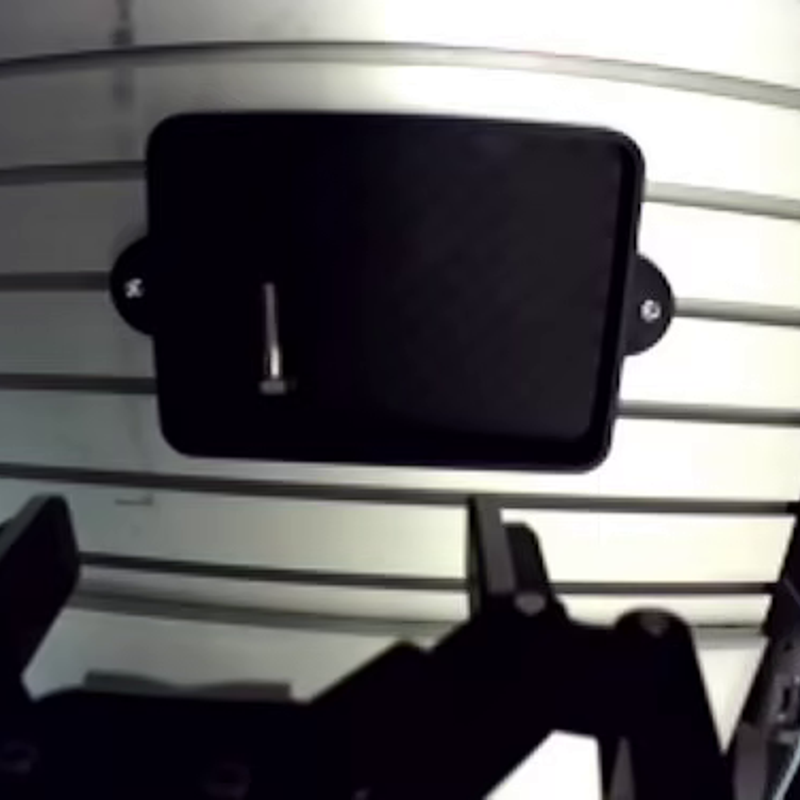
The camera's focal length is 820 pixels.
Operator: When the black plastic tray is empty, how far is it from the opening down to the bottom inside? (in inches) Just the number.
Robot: 0.4
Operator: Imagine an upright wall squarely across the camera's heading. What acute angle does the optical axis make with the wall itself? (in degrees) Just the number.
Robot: 22
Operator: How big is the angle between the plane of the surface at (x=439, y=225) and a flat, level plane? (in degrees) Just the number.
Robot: 1
